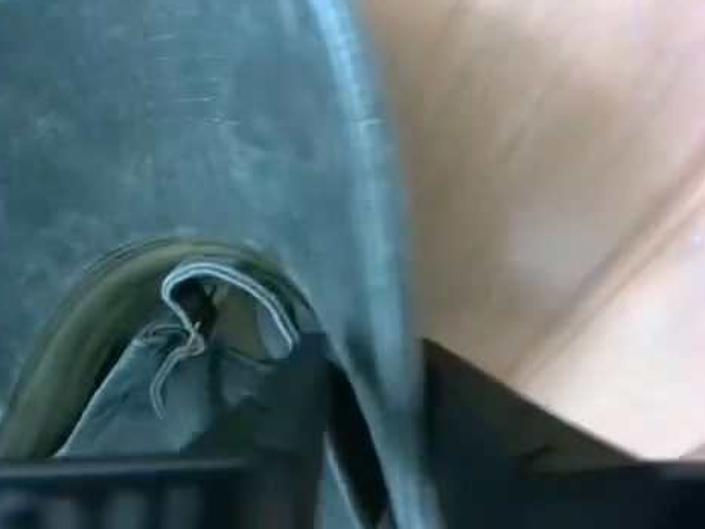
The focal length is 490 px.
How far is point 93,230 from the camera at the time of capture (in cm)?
14.8

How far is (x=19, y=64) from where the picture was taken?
0.124 meters

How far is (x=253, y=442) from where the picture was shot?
0.200ft

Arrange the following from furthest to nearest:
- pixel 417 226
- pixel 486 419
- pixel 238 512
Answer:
pixel 417 226 > pixel 486 419 > pixel 238 512

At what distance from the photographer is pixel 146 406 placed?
0.168m

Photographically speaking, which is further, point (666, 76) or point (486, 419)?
point (666, 76)

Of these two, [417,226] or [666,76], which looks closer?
[666,76]

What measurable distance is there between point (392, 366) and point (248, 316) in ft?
0.253

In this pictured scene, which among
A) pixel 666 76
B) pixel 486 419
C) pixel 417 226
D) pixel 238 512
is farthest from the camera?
pixel 417 226

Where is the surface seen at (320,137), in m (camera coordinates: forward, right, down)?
(0.105, -0.007, -0.027)

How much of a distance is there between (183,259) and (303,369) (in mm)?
73

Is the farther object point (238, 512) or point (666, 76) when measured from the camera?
point (666, 76)

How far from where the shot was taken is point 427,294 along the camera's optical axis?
146 millimetres

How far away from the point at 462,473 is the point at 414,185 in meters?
0.074

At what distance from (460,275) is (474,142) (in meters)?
0.038

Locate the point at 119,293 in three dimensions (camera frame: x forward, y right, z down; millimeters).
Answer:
(153, -74, 9)

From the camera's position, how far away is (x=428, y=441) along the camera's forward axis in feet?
0.301

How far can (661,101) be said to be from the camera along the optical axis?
0.335 ft

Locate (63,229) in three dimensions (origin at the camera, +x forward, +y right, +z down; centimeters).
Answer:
(14.7, -8.9, -1.1)

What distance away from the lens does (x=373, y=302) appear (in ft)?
0.294

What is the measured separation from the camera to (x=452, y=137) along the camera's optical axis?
120 mm

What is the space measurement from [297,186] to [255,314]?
0.176ft

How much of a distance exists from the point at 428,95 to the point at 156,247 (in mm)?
91
